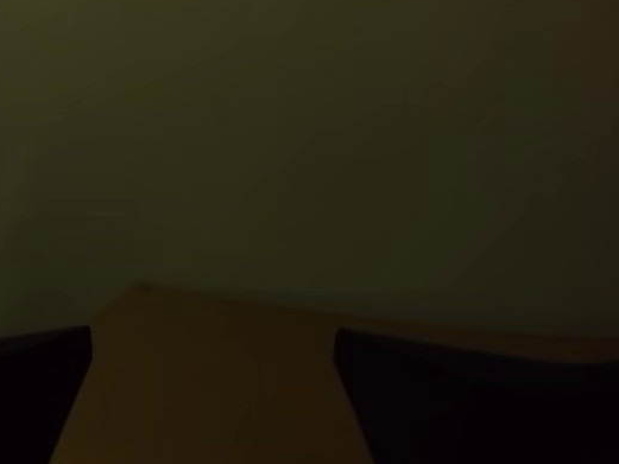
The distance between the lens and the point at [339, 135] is 22 in.
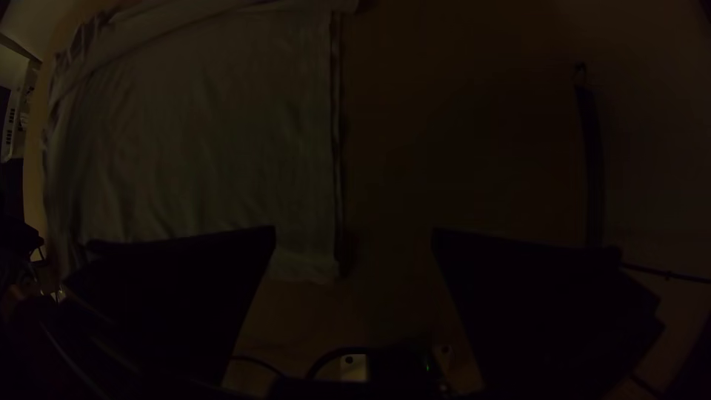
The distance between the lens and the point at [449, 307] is 8 in.
